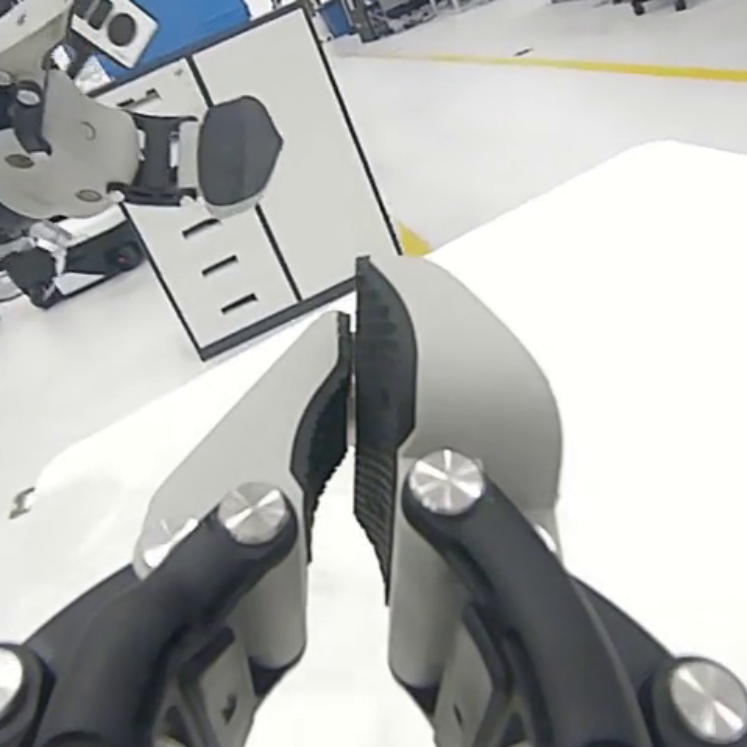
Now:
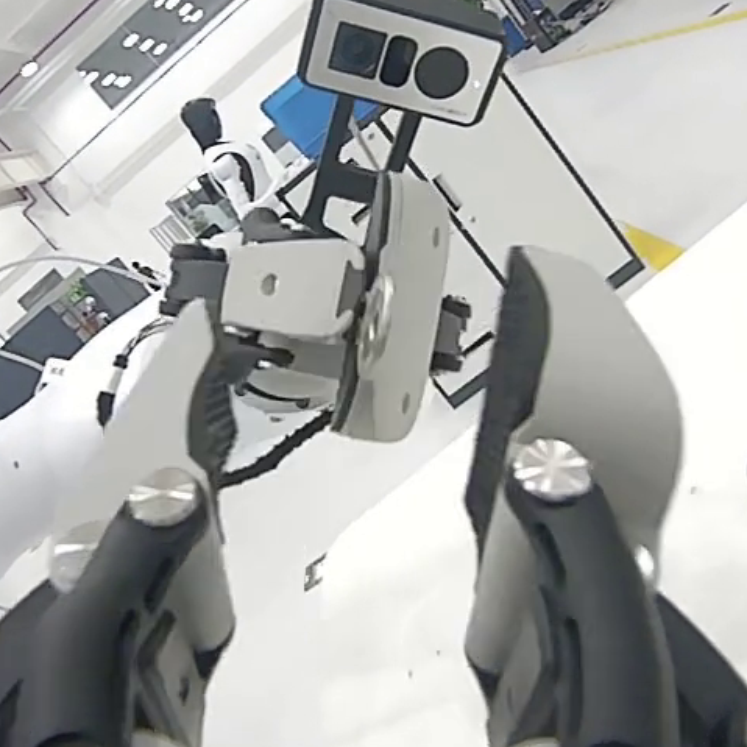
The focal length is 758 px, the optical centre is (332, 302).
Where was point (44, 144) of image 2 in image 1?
out of view
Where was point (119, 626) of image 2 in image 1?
moved
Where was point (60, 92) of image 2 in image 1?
out of view
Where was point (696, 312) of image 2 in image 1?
hidden
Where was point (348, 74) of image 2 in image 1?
moved
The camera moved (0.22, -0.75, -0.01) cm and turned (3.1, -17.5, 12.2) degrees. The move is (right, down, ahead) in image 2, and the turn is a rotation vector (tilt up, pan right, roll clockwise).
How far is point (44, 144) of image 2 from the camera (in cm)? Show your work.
Match in image 1: out of view, so can't triangulate
Depth by eye ≈ 685.1 cm
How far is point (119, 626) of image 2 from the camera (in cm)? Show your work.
Match in image 1: it moved, so can't triangulate
Depth by eye ≈ 8.3 cm
